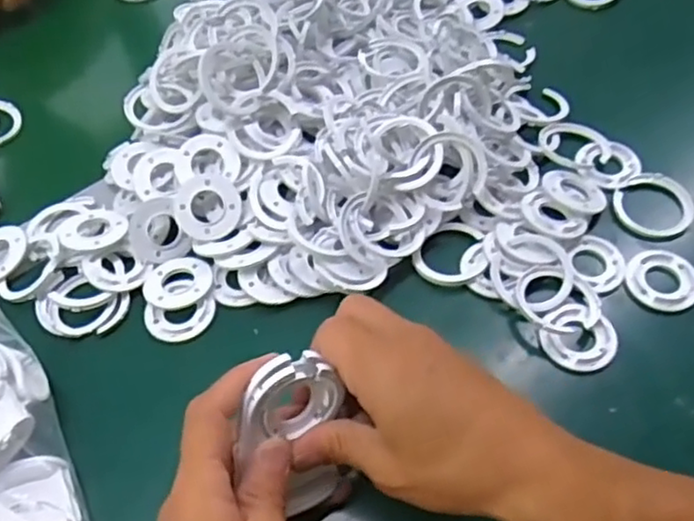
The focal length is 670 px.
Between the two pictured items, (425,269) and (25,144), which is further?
(25,144)

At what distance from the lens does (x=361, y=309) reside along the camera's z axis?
13.32 inches

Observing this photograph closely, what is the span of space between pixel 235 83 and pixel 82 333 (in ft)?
0.667

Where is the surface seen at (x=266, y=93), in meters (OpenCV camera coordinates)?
(-0.056, -0.116, 0.464)

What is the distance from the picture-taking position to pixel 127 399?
416mm

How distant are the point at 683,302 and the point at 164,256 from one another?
334 millimetres

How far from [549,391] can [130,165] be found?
1.028 feet

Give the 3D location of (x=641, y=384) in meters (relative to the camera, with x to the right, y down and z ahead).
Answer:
(0.169, 0.071, 0.382)

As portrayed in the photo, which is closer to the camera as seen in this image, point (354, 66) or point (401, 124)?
point (401, 124)

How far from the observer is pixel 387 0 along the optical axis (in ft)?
1.795

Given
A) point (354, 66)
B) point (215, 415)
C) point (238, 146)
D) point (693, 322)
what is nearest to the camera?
point (215, 415)

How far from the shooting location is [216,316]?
0.428m

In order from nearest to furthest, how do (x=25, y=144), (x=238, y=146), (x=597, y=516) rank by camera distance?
(x=597, y=516) < (x=238, y=146) < (x=25, y=144)

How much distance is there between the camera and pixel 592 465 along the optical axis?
0.281m

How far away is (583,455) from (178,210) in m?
0.291

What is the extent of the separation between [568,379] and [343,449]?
0.152 meters

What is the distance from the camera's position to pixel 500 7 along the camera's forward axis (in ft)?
1.881

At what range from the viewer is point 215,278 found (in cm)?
43.9

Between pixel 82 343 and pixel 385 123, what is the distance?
0.799 ft

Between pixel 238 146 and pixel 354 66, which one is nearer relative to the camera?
pixel 238 146

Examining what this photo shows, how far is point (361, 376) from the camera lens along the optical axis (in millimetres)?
294

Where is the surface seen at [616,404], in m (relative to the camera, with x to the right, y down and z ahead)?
(0.153, 0.082, 0.379)

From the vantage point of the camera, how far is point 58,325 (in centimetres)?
42.5
